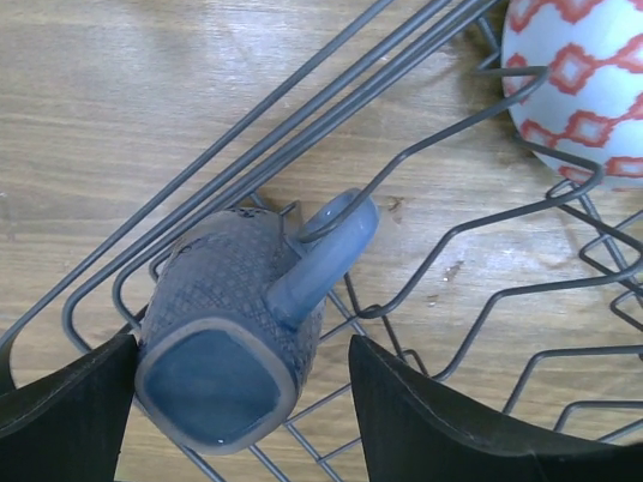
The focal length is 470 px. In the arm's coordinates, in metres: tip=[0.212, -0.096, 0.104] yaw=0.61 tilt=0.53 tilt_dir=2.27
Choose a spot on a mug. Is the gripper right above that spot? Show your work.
Mug: at (233, 318)
Where the gripper would land: (242, 346)
Gap right in the image ≈ 0.000 m
Gap up in the image ≈ 0.018 m
Image right, in the arm's axes = (cos(yaw), sin(yaw)) = (cos(0.61), sin(0.61)) = (0.820, 0.573)
Image up, in the arm's axes = (-sin(yaw), cos(yaw)) = (-0.573, 0.820)
Move = gap right * image right + gap up * image up = 0.000 * (0.820, 0.573) + 0.018 * (-0.573, 0.820) = (-0.010, 0.015) m
Goal = tip + move = (0.212, -0.096) + (-0.010, 0.015) = (0.202, -0.081) m
Distance to move = sqrt((-0.010)^2 + 0.015^2) = 0.018 m
Lined up (within 0.02 m)? 0.018 < 0.02, so yes
